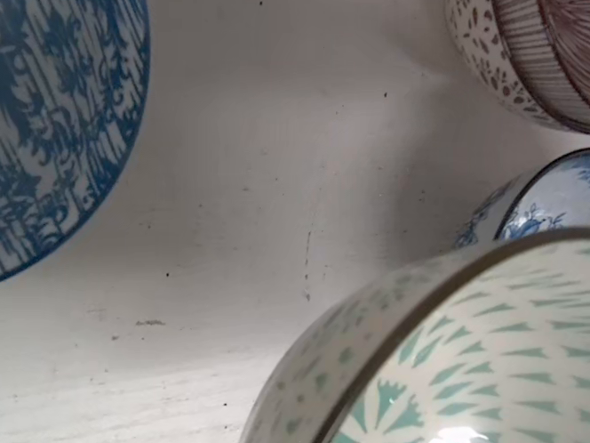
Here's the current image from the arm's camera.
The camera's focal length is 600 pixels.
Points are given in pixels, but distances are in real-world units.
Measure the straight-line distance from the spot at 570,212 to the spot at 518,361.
Approx. 0.149 m.

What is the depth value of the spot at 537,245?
Approx. 0.110 m.

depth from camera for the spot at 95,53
Approx. 0.172 m.

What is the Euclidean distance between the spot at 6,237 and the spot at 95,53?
Approx. 0.055 m.

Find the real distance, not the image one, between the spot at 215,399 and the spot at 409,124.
Approx. 0.135 m.

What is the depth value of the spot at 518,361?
Approx. 0.146 m.

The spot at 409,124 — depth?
Approx. 0.265 m.

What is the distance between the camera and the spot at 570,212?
Approx. 0.275 m.

